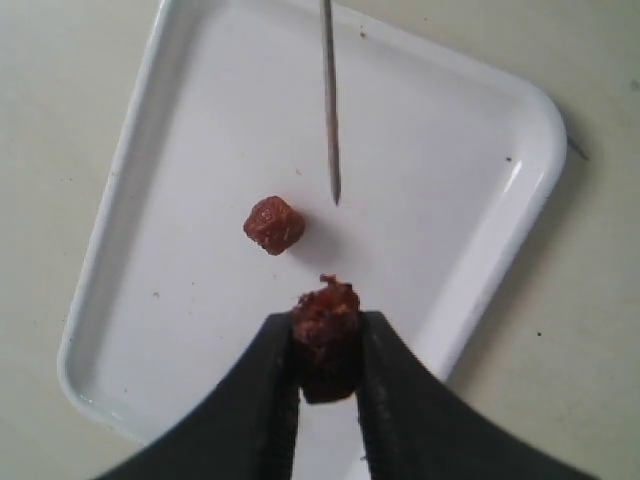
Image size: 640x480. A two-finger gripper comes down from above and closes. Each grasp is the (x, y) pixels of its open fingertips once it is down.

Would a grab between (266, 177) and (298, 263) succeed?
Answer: Yes

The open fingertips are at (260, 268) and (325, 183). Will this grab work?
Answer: Yes

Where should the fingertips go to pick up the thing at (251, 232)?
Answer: [[256, 176], [309, 261]]

